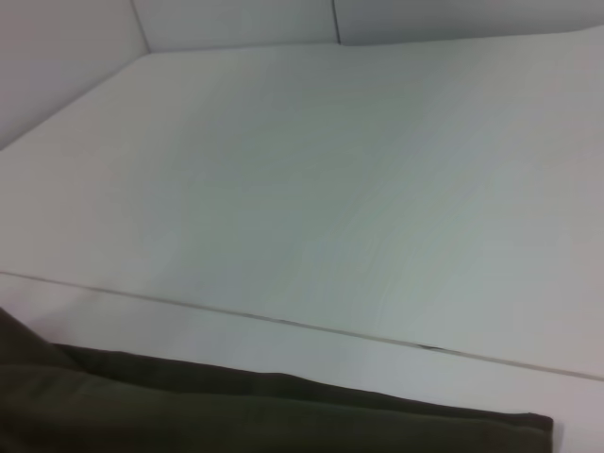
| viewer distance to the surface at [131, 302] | 19.4 inches |
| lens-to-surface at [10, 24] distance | 34.1 inches |
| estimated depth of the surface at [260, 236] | 21.0 inches |
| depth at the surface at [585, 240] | 17.3 inches |
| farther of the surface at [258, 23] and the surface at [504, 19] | the surface at [258, 23] |
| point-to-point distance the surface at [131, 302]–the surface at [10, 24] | 23.8 inches |
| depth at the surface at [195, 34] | 40.8 inches |
